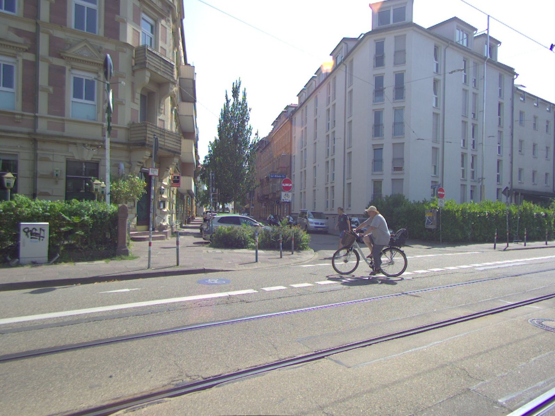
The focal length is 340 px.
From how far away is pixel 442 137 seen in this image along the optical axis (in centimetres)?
2951

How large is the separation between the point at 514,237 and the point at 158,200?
21.8m

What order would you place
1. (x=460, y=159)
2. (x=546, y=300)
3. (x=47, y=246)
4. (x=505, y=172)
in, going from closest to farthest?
(x=546, y=300) → (x=47, y=246) → (x=460, y=159) → (x=505, y=172)

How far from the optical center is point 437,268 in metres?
9.94

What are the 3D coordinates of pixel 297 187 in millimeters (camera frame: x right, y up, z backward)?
(2664, 2733, -47114)

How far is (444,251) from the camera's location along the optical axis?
14.6m

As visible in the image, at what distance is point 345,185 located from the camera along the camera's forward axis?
104ft

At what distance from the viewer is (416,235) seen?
855 inches

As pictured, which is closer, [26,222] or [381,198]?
[26,222]

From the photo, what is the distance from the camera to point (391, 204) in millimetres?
24762

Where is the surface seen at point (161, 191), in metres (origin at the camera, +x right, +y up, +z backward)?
(-6.02, 0.80, -17.36)

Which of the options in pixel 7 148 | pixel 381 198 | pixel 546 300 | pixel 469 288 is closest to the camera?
pixel 546 300

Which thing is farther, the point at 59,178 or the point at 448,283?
the point at 59,178

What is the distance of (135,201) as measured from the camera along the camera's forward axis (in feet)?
52.9

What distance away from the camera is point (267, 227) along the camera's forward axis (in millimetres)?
16341

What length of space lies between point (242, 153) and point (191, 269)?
793 inches

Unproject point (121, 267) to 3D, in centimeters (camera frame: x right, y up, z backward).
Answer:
(-390, -141, -829)

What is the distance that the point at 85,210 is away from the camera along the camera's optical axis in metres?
9.49

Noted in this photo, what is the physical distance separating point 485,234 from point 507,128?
1957 centimetres

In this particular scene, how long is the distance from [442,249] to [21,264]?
51.8ft

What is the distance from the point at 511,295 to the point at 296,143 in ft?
139

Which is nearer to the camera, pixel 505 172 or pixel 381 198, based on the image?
pixel 381 198

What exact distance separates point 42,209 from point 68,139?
6.18 metres
